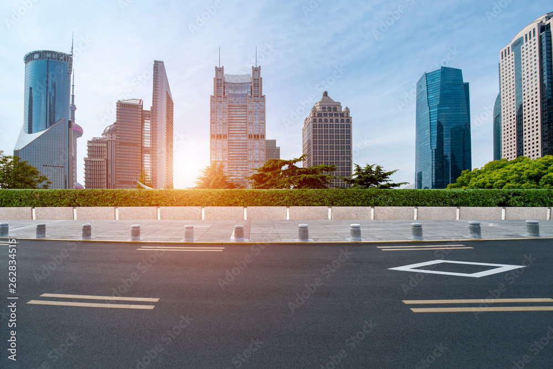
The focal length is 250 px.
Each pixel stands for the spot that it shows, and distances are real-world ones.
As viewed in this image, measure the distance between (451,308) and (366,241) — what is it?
19.8 ft

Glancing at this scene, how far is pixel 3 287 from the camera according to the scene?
17.2ft

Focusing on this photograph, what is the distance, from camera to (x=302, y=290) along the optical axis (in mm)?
5172

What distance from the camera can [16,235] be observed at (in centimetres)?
1136

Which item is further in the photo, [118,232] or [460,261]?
[118,232]

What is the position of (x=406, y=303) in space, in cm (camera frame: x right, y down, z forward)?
(237, 219, 452)

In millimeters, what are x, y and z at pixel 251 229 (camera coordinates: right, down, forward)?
(-1296, 2388, 13023)

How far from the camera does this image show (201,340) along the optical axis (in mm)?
3375

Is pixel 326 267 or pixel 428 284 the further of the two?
pixel 326 267

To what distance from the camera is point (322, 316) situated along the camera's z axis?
407 centimetres

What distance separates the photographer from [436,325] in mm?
3799

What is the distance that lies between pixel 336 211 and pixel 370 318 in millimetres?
13602

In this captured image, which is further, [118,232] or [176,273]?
[118,232]

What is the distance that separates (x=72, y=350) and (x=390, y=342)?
4163 millimetres

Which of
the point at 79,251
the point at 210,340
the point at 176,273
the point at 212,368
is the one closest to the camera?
the point at 212,368

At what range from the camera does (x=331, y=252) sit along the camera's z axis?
28.4 feet

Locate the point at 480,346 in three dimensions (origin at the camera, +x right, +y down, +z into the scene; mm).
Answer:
(2703, 2144, 3271)

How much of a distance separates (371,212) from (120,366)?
16675 mm

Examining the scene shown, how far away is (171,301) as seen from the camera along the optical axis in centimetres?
460

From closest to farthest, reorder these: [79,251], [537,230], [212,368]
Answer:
1. [212,368]
2. [79,251]
3. [537,230]

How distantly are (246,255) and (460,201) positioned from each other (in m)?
17.4

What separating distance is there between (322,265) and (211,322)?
395cm

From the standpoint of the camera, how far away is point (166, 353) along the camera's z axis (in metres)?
3.11
